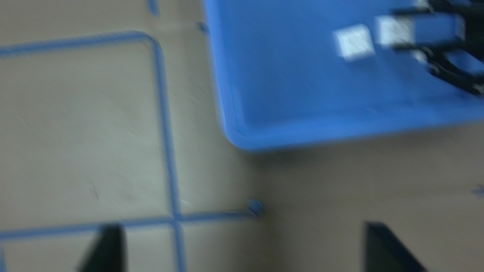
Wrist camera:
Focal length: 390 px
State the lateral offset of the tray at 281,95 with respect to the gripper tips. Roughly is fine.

Right 0.07 m

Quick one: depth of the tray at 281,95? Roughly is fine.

0.49 m

